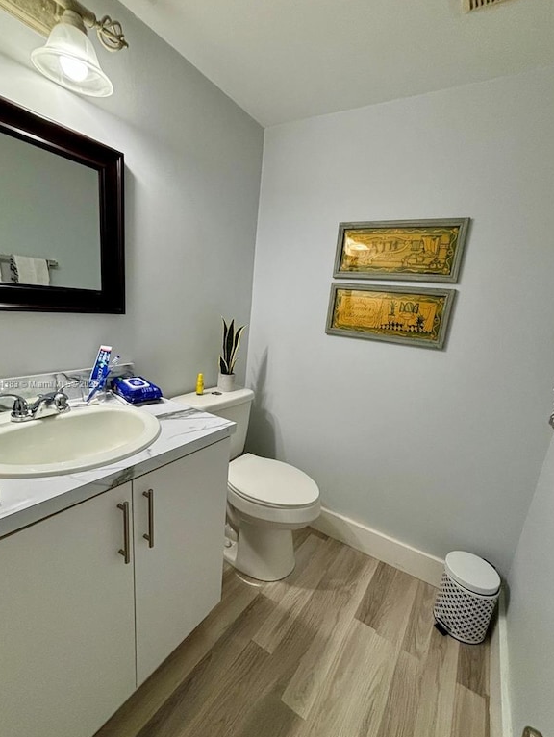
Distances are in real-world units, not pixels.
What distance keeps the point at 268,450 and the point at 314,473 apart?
0.33 metres

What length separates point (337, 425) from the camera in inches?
67.7

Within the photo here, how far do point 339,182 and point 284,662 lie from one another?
2042 mm

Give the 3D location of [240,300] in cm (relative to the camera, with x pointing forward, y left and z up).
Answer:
(185, 20, 38)

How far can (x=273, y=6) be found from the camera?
3.53 feet

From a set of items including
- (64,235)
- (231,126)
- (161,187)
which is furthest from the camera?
(231,126)

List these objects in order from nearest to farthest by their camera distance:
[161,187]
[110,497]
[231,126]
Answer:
[110,497]
[161,187]
[231,126]

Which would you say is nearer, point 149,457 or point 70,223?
point 149,457

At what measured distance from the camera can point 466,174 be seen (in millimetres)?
1298

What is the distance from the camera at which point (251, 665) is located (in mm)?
1109

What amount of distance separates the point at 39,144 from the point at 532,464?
2.03 meters

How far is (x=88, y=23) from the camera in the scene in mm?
941

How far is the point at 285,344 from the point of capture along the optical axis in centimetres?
184

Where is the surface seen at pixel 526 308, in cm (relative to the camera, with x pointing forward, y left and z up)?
(122, -94, 22)

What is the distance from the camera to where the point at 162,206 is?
1.36 meters

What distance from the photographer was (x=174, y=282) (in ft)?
4.82

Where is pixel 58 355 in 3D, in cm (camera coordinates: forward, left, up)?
(111, 74, 4)

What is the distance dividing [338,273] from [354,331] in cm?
30

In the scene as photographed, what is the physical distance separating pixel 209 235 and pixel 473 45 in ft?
3.82

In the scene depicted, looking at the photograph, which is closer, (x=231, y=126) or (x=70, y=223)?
(x=70, y=223)

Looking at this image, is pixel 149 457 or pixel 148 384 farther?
pixel 148 384

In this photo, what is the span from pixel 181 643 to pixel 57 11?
1.98 meters

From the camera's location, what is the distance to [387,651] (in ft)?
3.91
